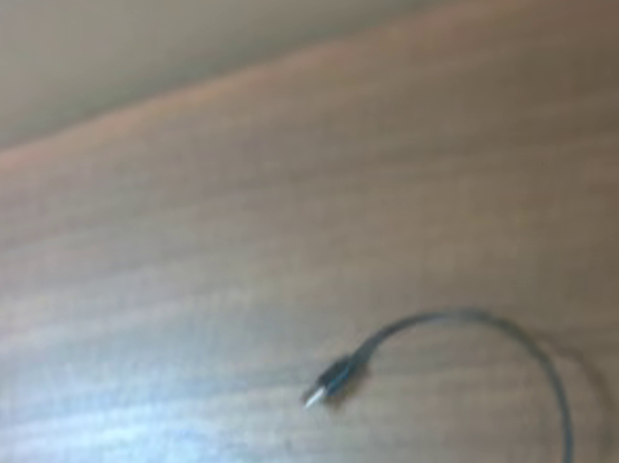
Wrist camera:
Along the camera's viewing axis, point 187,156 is 49cm out.
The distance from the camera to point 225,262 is 44cm.
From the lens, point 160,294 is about 45cm away.
